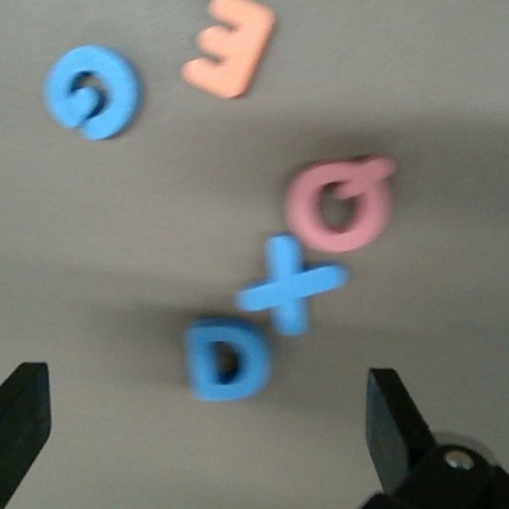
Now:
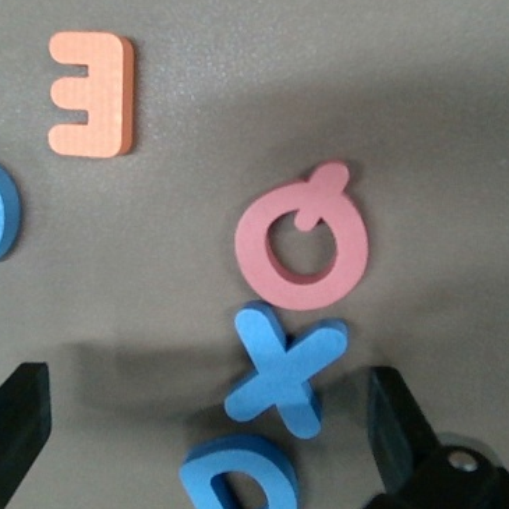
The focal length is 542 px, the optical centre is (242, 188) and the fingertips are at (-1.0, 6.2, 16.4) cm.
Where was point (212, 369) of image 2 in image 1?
[236, 269]
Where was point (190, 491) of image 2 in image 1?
[189, 346]
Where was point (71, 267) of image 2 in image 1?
[162, 164]
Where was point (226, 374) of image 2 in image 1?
[245, 276]
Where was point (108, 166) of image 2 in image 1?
[218, 101]
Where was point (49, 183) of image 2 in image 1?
[169, 96]
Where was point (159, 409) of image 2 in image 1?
[187, 286]
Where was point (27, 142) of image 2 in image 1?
[162, 60]
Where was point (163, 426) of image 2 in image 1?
[185, 297]
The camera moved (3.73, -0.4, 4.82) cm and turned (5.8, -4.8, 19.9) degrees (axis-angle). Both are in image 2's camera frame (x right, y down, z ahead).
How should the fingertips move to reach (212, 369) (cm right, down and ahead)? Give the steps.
In image 1: (236, 269)
Lens distortion: small
Corrected for the turn = (236, 269) rotated by (-5.8, 4.8, -19.9) degrees = (319, 315)
Disparity in x = 319 - 212 = 107 px
Pixels from centre = 319 - 242 = 77 px
Depth = (focal length * move right - pixels from centre * move ahead) / disparity = (542 * 3.73 - 77 * 4.82) / 107 = (2021.66 - 371.14) / 107 = 1650.52 / 107 = 15.4 cm
Right of the camera = (x - centre x) * depth / focal length = (212 - 242) * 15.4 / 542 = -0.9 cm
Down from the camera = (y - centre y) * depth / focal length = (369 - 188) * 15.4 / 542 = 5.1 cm
From the fingertips = (right, down, depth) - fingertips = (-0.9, 5.1, 15.4) - (-1.0, 6.2, 16.4) = (0.1, -1.1, -1.0) cm
Between the fingers? maybe
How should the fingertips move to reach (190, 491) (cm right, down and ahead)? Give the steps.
In image 1: (189, 346)
Lens distortion: small
Corrected for the turn = (189, 346) rotated by (-5.8, 4.8, -19.9) degrees = (301, 408)
Disparity in x = 301 - 190 = 111 px
Pixels from centre = 301 - 242 = 59 px
Depth = (focal length * move right - pixels from centre * move ahead) / disparity = (542 * 3.73 - 59 * 4.82) / 111 = (2021.66 - 284.38) / 111 = 1737.28 / 111 = 15.7 cm
Right of the camera = (x - centre x) * depth / focal length = (190 - 242) * 15.7 / 542 = -1.5 cm
Down from the camera = (y - centre y) * depth / focal length = (491 - 188) * 15.7 / 542 = 8.8 cm
From the fingertips = (right, down, depth) - fingertips = (-1.5, 8.8, 15.7) - (-1.0, 6.2, 16.4) = (-0.5, 2.6, -0.7) cm
Between the fingers? no
